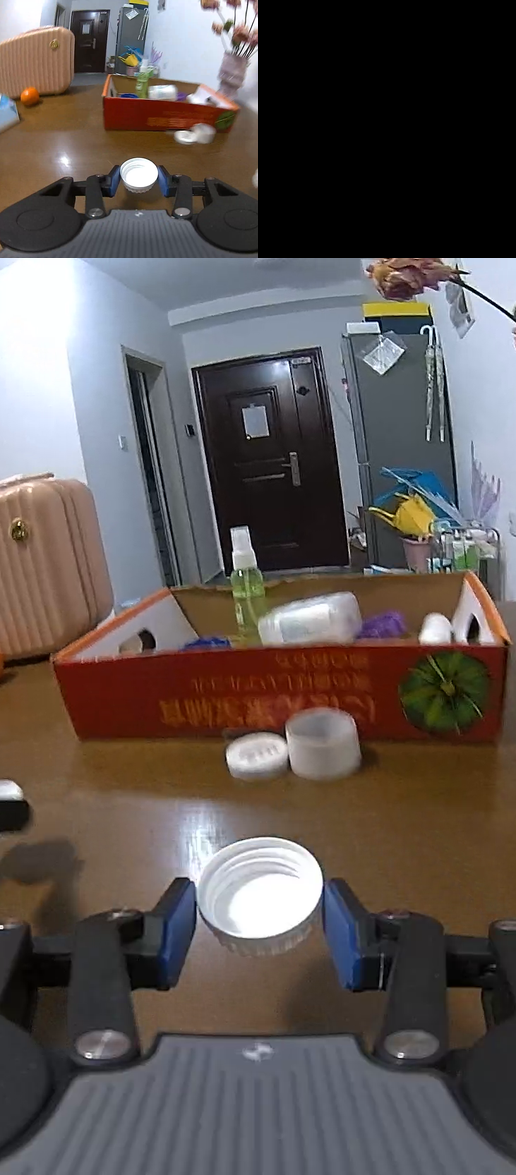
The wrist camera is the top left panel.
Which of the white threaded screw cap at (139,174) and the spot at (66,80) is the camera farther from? the spot at (66,80)
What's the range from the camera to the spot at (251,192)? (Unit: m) about 0.167 m
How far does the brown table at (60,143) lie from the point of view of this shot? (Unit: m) about 0.256 m
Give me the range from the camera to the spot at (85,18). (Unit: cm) about 348.3 cm
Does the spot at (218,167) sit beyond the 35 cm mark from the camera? no
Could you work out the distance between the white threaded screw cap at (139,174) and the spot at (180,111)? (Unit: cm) about 19.6 cm
